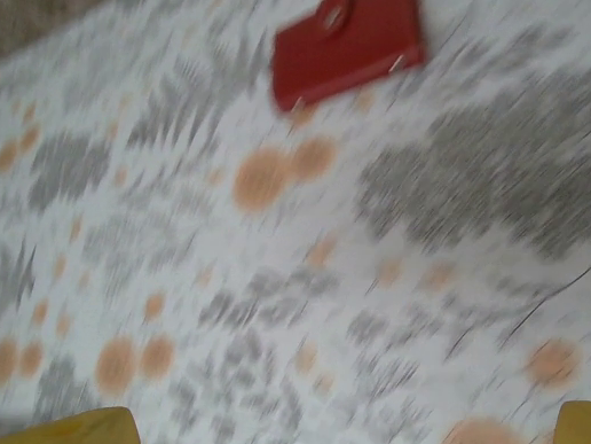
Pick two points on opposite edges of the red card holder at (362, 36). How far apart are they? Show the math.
Actual size ≈ 10.4 cm
Opposite edges: (273, 67), (418, 13)
Size in the image = sqrt((418 - 273)^2 + (67 - 13)^2) = 155 px
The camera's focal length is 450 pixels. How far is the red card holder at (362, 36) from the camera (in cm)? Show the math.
Distance from the camera = focal length * actual size / size in the image = 450 * 10.4 / 155 = 30.2 cm
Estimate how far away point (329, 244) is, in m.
0.27
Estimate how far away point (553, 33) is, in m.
0.24
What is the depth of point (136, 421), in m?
0.30
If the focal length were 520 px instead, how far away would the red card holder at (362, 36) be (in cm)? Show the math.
Distance from the camera = focal length * actual size / size in the image = 520 * 10.4 / 155 = 34.9 cm
